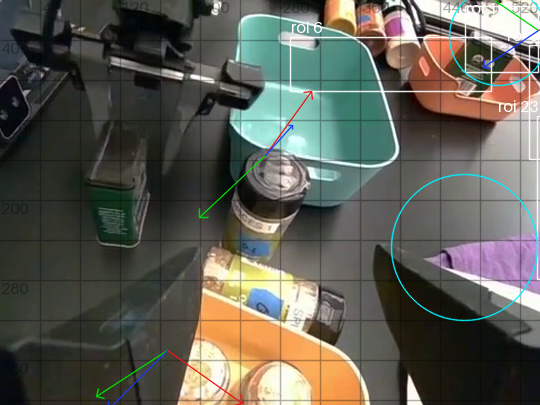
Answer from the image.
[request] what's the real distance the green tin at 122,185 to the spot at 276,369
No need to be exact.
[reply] The distance is about 6 in.
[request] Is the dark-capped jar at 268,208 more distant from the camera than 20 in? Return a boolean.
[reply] false
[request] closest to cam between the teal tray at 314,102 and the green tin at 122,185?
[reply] Closer: the green tin
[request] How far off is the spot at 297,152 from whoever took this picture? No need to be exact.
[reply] 16 in.
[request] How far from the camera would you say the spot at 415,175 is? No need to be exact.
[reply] 17 in or so.
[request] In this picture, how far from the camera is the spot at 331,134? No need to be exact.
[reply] The depth is 17 in.
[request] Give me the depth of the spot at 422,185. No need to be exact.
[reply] That's 16 in.
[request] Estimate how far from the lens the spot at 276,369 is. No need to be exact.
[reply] Roughly 8 in from the viewpoint.
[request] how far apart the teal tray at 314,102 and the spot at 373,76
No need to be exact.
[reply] approx 4 in
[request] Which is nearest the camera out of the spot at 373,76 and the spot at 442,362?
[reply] That's the spot at 442,362.
